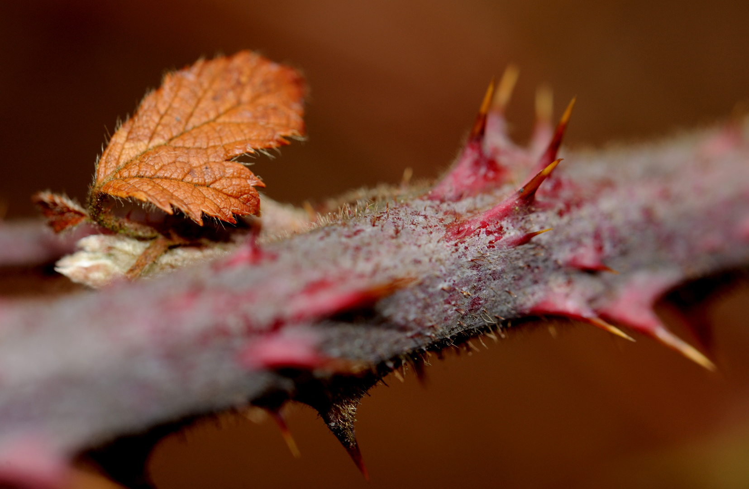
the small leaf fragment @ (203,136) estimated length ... 1.4 cm
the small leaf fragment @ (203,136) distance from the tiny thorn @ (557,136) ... 2.1 cm
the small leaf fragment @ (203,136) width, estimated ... 0.9 cm
